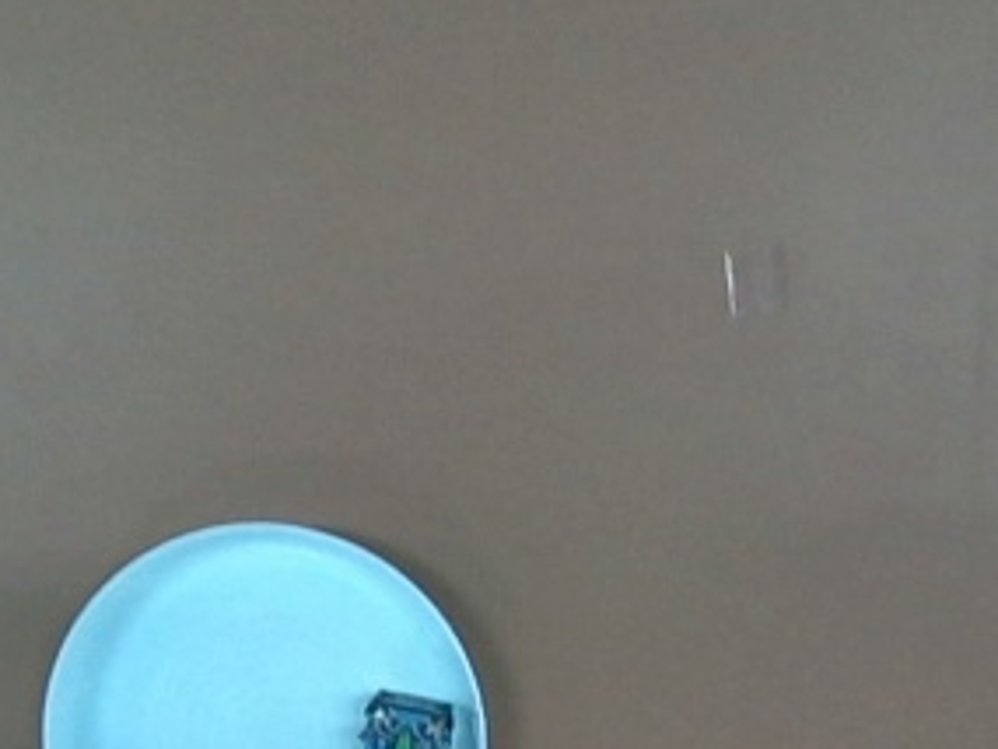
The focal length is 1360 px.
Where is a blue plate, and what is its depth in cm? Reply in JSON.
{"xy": [215, 673], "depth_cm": 57.6}
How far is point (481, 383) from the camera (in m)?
0.565
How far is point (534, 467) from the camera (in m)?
0.568
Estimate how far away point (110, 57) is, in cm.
55.1
